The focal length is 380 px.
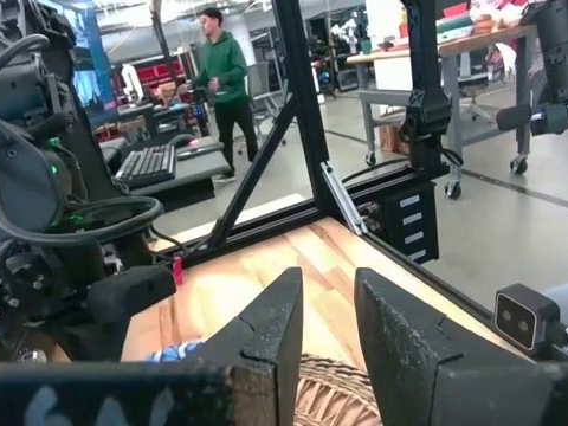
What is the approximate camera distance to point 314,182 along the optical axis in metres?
0.72

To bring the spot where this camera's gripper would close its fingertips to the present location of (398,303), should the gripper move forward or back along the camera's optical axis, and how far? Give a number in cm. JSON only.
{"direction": "back", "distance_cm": 2.9}

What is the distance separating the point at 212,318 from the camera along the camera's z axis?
0.52 metres

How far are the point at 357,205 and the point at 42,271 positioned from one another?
1.908 feet

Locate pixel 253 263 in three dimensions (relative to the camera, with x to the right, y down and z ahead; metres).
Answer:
(-0.050, 0.084, 0.639)

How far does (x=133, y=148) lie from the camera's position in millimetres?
1613

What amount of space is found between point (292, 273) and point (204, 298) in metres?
0.50

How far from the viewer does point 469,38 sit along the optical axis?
231.5 cm

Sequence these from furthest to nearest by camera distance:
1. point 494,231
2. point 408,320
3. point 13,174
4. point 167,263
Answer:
point 494,231 > point 167,263 > point 13,174 > point 408,320

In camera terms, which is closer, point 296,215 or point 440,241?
point 296,215

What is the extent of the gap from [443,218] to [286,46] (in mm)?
2131

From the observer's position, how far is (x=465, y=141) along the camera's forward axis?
2577 millimetres

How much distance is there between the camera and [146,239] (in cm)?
69.2

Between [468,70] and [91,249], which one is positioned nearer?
[91,249]

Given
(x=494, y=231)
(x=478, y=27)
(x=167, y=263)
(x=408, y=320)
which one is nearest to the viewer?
(x=408, y=320)

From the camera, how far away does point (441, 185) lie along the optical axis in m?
2.79

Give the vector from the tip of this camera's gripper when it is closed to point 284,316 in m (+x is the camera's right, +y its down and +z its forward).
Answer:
(-0.013, 0.000, -0.035)

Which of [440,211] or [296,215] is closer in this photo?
[296,215]

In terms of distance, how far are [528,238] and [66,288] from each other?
2314 millimetres

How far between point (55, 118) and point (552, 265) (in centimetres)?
212.6

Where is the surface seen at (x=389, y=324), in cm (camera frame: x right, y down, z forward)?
(2.1, 2.2, 7.3)

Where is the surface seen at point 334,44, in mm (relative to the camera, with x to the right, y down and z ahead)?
(671, -2238, 5078)

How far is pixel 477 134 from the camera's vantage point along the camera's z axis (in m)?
2.69

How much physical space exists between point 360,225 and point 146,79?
4.59 metres

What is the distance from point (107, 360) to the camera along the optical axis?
1.098ft

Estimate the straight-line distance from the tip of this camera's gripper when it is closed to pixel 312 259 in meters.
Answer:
0.50

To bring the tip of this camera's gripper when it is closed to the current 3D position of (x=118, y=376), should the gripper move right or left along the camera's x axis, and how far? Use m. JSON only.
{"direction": "left", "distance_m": 0.028}
